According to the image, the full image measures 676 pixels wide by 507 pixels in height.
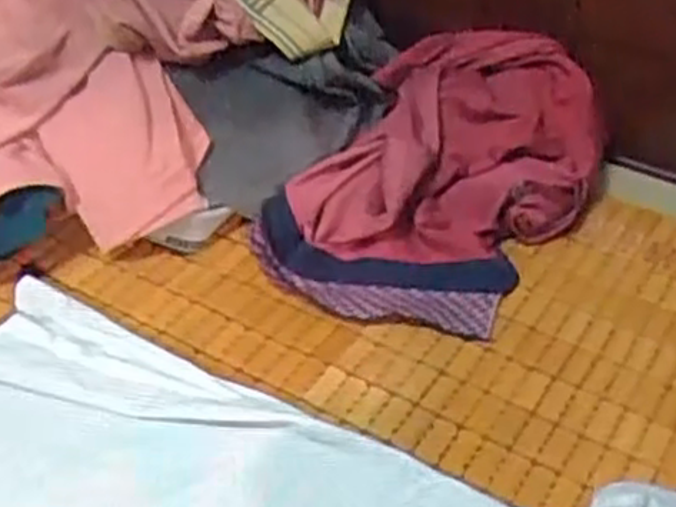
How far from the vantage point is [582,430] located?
0.607m

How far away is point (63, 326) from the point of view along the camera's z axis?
66.4 centimetres

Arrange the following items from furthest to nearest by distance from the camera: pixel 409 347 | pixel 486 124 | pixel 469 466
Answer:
pixel 486 124, pixel 409 347, pixel 469 466

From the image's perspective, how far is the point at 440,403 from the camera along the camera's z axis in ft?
2.068

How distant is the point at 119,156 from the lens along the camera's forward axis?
719mm

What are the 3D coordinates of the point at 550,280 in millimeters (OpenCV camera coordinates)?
(155, 20, 712)

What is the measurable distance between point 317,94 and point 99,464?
1.049 feet

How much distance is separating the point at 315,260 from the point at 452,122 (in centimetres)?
15.2

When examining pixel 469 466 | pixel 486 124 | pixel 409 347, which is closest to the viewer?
pixel 469 466

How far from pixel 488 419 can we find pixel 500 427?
0.010m

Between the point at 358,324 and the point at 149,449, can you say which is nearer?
the point at 149,449

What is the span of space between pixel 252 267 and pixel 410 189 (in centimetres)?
12.8

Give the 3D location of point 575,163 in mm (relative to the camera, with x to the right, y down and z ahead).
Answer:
(184, -70, 752)

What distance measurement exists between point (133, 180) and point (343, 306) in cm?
17.5

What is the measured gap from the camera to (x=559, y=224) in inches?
29.15

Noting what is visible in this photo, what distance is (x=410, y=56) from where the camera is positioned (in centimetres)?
79.2

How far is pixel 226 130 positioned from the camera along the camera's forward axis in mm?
750

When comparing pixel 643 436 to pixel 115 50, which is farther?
pixel 115 50

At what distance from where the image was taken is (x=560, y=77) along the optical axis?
0.777 m

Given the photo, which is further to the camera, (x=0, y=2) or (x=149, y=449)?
(x=0, y=2)

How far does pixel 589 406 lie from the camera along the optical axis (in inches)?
24.42

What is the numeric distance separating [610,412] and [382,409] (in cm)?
14.3

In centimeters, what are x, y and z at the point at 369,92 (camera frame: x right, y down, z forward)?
(2.5, -12.8, 77.7)
